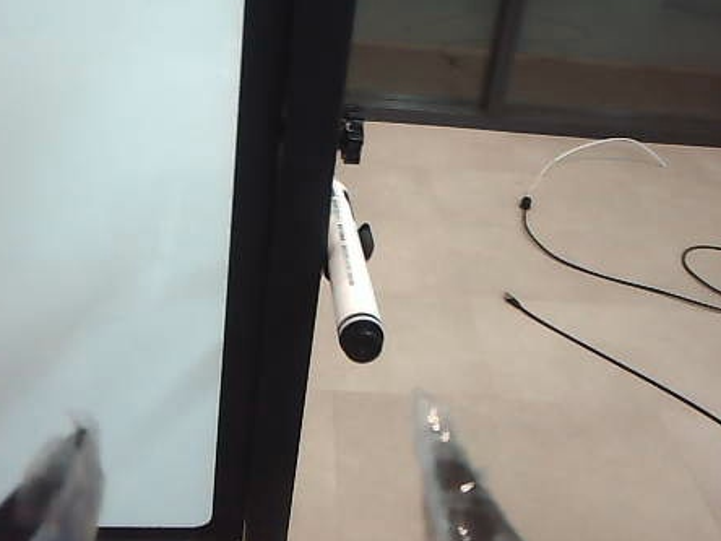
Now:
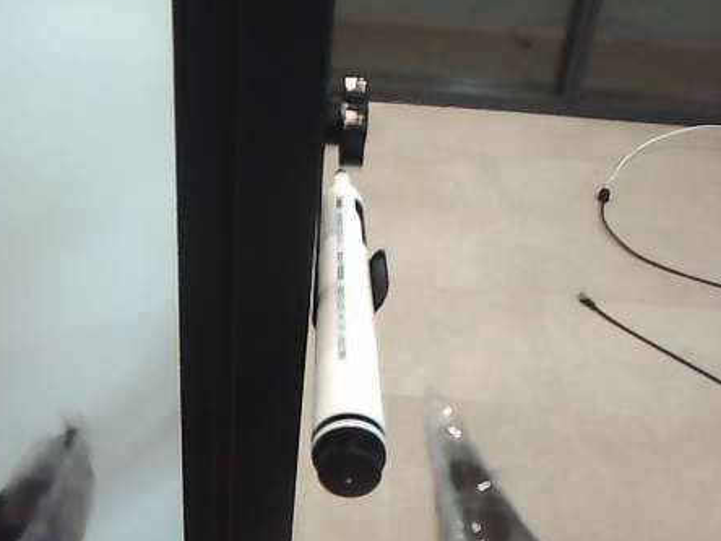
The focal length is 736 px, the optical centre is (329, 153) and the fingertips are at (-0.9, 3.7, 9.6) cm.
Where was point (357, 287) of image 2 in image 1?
[354, 245]
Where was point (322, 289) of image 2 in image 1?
[330, 247]
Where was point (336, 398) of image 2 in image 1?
[352, 306]
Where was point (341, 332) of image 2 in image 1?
[349, 270]
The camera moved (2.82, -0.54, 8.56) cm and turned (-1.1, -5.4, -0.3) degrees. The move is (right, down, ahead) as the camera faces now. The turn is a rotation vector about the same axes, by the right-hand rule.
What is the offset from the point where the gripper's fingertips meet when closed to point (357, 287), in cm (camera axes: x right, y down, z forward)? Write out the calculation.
Match in image 1: (354, 245)
Lens distortion: small
Without the rotation = (354, 245) rotated by (1.1, 5.4, 0.3) degrees = (423, 232)
Parallax in x = 423 - 357 = 66 px
Pixels from centre = 423 - 329 = 94 px
Depth = (focal length * move right - pixels from centre * move ahead) / parallax = (736 * 2.82 - 94 * 8.56) / 66 = (2075.52 - 804.64) / 66 = 1270.88 / 66 = 19.3 cm
Right of the camera = (x - centre x) * depth / focal length = (357 - 329) * 19.3 / 736 = 0.7 cm
Down from the camera = (y - centre y) * depth / focal length = (287 - 153) * 19.3 / 736 = 3.5 cm
From the fingertips = (right, down, depth) - fingertips = (0.7, 3.5, 19.3) - (-0.9, 3.7, 9.6) = (1.6, -0.2, 9.7) cm
Between the fingers? no
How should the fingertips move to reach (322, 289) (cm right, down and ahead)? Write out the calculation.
Match in image 1: (330, 247)
Lens distortion: small
Without the rotation = (330, 247) rotated by (1.1, 5.4, 0.3) degrees = (399, 233)
Parallax in x = 399 - 322 = 77 px
Pixels from centre = 399 - 329 = 70 px
Depth = (focal length * move right - pixels from centre * move ahead) / parallax = (736 * 2.82 - 70 * 8.56) / 77 = (2075.52 - 599.2) / 77 = 1476.32 / 77 = 19.2 cm
Right of the camera = (x - centre x) * depth / focal length = (322 - 329) * 19.2 / 736 = -0.2 cm
Down from the camera = (y - centre y) * depth / focal length = (289 - 153) * 19.2 / 736 = 3.5 cm
From the fingertips = (right, down, depth) - fingertips = (-0.2, 3.5, 19.2) - (-0.9, 3.7, 9.6) = (0.7, -0.2, 9.6) cm
Between the fingers? no
